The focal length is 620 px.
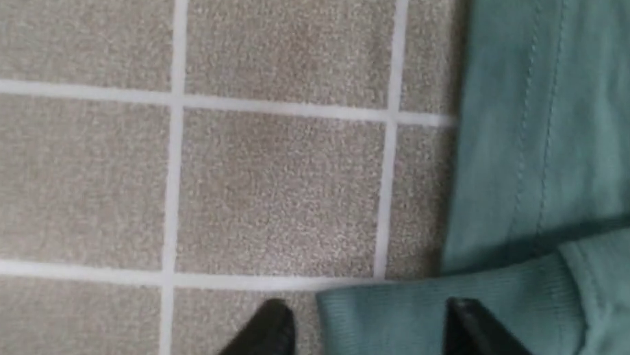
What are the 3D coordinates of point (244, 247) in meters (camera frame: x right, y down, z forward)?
(-0.016, 0.015, 0.138)

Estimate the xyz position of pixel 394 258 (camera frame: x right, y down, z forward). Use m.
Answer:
(0.018, 0.018, 0.139)

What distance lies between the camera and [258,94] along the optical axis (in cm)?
13.6

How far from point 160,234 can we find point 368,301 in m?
0.048

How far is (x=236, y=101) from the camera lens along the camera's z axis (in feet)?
0.446

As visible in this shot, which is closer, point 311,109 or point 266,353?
point 266,353

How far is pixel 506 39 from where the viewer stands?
0.443ft

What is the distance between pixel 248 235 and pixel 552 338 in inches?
2.84

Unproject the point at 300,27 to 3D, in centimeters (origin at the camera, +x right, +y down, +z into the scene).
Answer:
(-0.3, -3.3, 13.5)

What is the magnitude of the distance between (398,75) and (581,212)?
5.2cm

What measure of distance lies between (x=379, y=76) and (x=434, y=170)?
2.4cm

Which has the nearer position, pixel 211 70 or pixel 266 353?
pixel 266 353

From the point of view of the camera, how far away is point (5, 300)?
0.455 ft

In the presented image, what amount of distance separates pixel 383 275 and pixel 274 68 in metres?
0.052

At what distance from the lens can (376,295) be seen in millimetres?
138

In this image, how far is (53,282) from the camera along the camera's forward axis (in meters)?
0.138

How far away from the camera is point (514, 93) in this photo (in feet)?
0.446

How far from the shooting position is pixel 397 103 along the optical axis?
136 mm

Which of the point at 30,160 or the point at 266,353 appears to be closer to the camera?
the point at 266,353

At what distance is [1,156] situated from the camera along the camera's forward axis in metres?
0.136

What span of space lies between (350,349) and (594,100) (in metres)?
0.079
